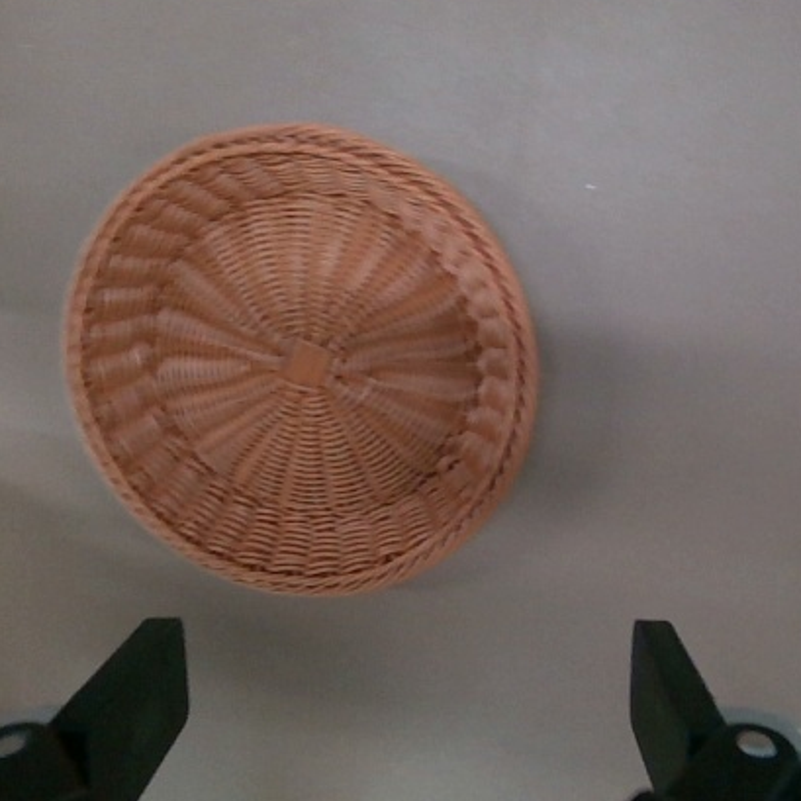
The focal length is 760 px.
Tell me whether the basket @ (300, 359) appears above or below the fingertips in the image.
above
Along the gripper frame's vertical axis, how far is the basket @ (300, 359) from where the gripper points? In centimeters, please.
1.4 up
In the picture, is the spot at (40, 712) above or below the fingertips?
below
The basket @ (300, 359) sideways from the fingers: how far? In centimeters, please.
9.9 left
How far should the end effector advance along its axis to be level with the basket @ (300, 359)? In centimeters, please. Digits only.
34.7
